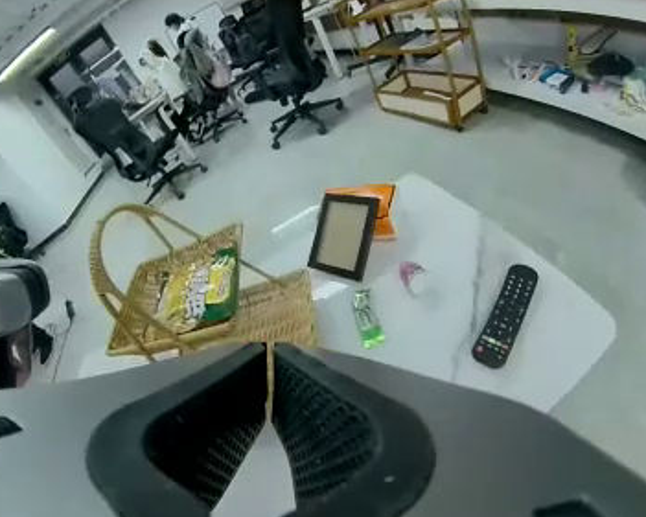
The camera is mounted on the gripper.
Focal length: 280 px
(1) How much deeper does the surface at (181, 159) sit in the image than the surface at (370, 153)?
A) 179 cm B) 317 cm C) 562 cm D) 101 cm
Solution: D)
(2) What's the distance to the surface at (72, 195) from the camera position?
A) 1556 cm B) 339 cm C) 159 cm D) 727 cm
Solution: B)
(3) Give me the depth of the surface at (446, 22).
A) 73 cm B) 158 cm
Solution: B)
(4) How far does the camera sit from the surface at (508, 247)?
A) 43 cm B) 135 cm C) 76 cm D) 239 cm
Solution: A)
